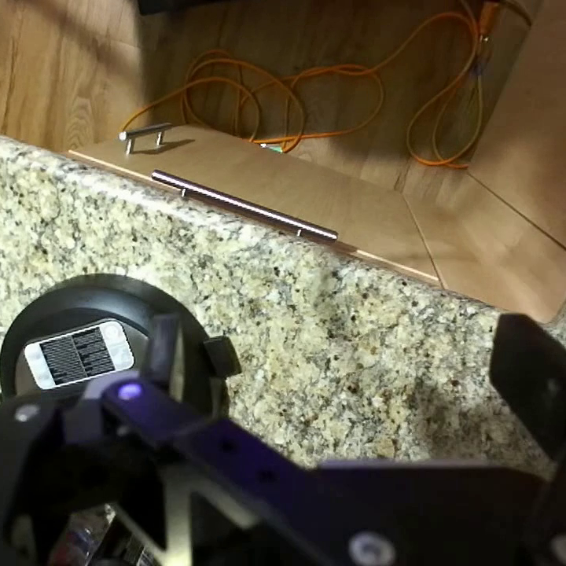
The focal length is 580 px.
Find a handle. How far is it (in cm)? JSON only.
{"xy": [259, 209], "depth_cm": 58.6}
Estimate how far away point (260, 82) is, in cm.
129.2
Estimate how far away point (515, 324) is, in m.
0.150
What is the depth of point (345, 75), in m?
1.259
